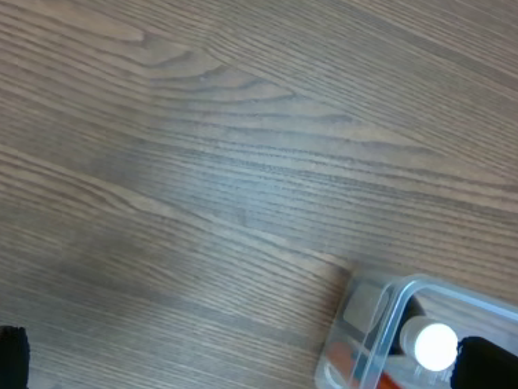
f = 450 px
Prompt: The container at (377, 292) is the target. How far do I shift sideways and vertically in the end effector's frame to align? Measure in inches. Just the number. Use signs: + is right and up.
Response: 4.4, -6.2

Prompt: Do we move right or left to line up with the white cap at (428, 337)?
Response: right

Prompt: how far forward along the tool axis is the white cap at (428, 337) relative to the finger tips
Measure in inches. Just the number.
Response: 5.4

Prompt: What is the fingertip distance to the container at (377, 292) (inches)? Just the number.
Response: 11.6

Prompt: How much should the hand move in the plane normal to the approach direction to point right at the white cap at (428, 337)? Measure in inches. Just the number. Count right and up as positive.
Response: 4.6, -5.0

